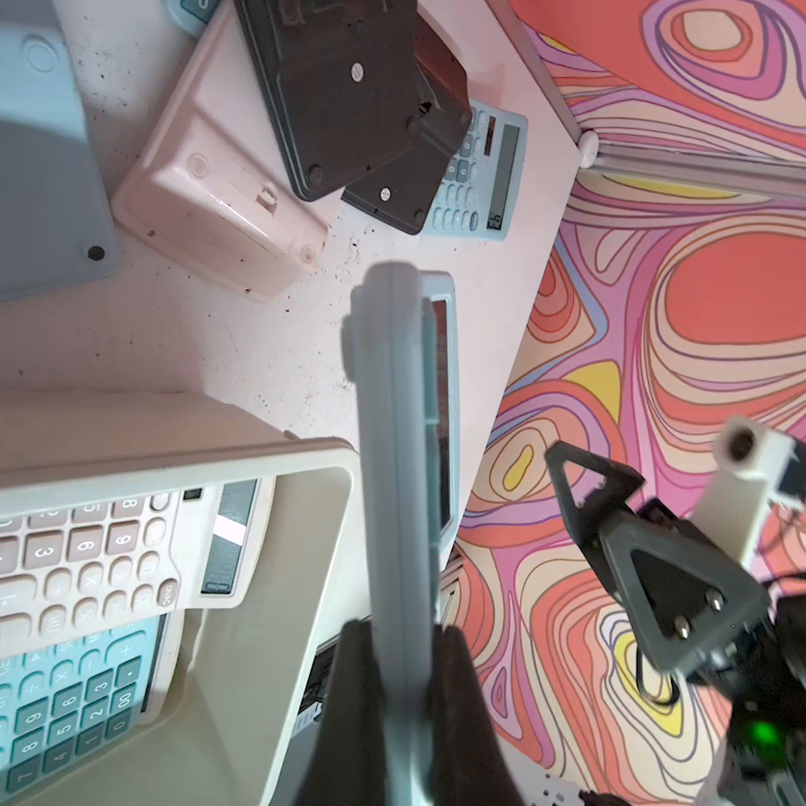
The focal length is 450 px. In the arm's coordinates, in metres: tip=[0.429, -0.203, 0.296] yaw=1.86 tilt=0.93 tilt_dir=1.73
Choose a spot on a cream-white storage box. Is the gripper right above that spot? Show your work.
Cream-white storage box: at (69, 474)
Where the gripper would land: (13, 316)
Offset right in the image ~ -0.026 m, ignoring height (the point only appears right of the landing spot because of the viewpoint)
Offset up in the image ~ -0.009 m
Image right, in the arm's axes = (cos(yaw), sin(yaw)) = (cos(1.86), sin(1.86)) = (-0.285, 0.958)
Image up, in the arm's axes = (-sin(yaw), cos(yaw)) = (-0.958, -0.285)
Move = offset right * image right + offset up * image up = -0.026 * (-0.285, 0.958) + (-0.009) * (-0.958, -0.285) = (0.016, -0.022) m
New position = tip + move = (0.429, -0.203) + (0.016, -0.022) = (0.445, -0.225) m
Distance to move = sqrt(0.016**2 + (-0.022)**2) = 0.027 m
Lined up (within 0.02 m)? 0.027 >= 0.02, so no
